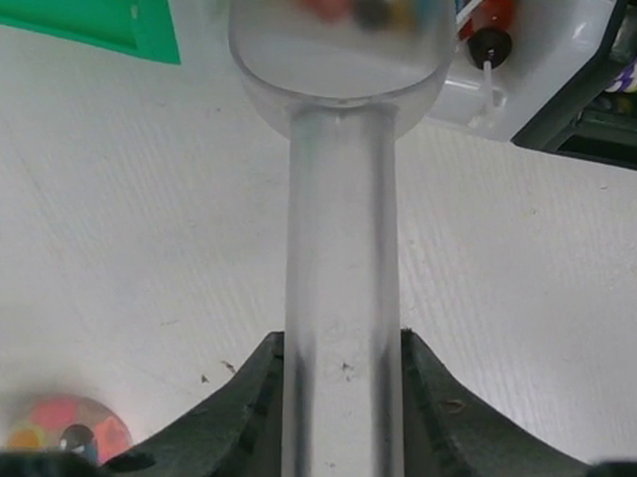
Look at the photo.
Say the depth of the surface at (622, 426). [millimeters] Roughly is fine. Around 312 mm
Guess how far the surface at (603, 288) is from the lens. [millimeters] Roughly is fine. Around 281 mm
camera to the surface at (616, 318) distance pls
[millimeters] Roughly is fine. Around 287 mm
